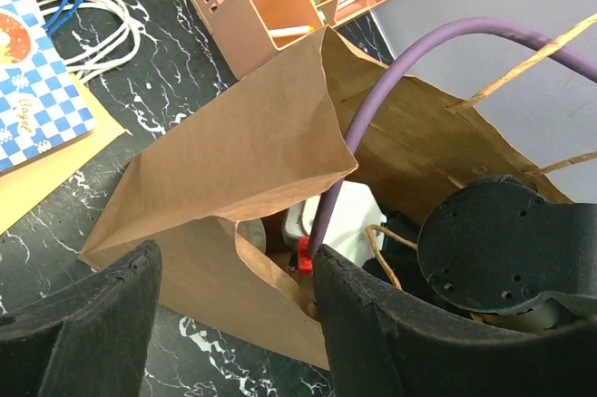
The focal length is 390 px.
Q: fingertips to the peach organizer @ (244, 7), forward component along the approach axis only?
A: 0.344 metres
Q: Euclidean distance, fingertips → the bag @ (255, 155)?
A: 0.058 metres
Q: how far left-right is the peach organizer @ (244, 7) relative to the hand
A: right 0.005 metres
